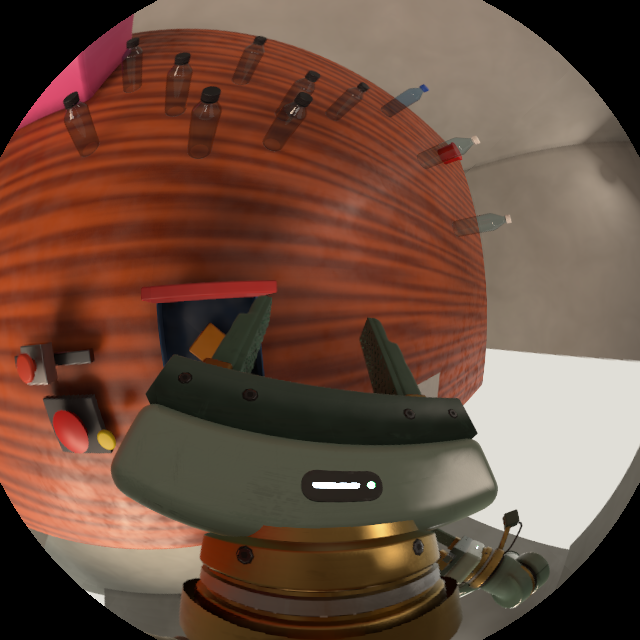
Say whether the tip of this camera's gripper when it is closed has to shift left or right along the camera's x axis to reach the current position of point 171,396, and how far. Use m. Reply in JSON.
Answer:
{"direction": "left", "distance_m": 0.039}

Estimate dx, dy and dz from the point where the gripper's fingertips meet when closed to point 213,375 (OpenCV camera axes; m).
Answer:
(-0.031, 0.017, -0.094)

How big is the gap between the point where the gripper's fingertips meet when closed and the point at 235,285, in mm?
87

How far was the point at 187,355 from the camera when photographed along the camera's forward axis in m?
0.24

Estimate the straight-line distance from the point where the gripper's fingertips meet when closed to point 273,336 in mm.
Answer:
187

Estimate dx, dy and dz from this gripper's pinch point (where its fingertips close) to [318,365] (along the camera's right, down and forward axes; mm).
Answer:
(-1, 79, 215)

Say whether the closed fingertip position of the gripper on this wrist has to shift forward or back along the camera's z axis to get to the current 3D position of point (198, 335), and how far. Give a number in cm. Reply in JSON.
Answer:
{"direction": "forward", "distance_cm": 9.7}

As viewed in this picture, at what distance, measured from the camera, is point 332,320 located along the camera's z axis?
0.38 meters

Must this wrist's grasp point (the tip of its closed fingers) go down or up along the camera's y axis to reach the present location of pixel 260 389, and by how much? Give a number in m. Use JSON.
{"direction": "down", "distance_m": 0.021}

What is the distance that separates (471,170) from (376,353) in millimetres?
2340

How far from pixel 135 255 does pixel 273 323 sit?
233mm

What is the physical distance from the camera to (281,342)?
1.087 feet

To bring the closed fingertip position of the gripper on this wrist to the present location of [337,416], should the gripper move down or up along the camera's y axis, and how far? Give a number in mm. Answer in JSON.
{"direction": "down", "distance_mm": 28}

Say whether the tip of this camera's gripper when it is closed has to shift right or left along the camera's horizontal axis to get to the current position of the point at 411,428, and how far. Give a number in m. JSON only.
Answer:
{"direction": "right", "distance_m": 0.030}

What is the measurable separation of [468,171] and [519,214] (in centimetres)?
65.5

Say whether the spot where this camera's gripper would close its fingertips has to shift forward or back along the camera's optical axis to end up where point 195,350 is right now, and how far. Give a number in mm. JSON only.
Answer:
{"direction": "forward", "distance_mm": 79}

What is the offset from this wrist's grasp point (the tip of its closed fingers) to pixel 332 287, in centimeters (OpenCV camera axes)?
(2.4, -5.7, 22.6)

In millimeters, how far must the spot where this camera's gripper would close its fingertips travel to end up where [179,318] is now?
197

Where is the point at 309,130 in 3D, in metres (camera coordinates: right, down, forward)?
(-0.023, -0.408, 0.339)

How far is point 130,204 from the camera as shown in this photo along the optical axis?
193mm
